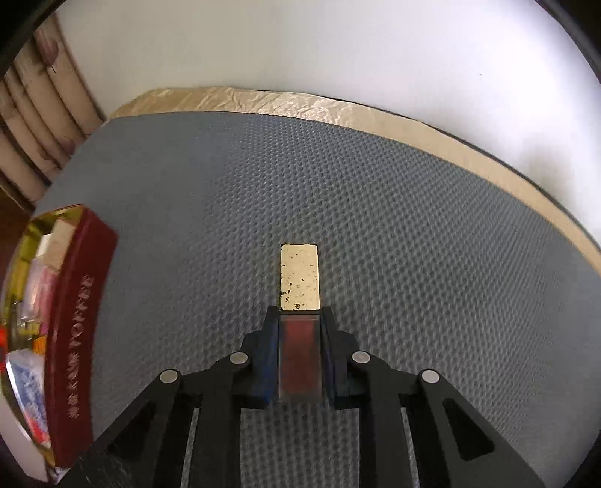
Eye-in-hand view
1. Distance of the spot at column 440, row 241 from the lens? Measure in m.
Roughly 0.153 meters from the viewpoint.
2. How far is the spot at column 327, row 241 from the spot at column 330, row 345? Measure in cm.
I get 8.6 centimeters.
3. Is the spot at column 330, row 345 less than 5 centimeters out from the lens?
no
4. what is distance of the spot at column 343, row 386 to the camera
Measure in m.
0.064 meters or so.
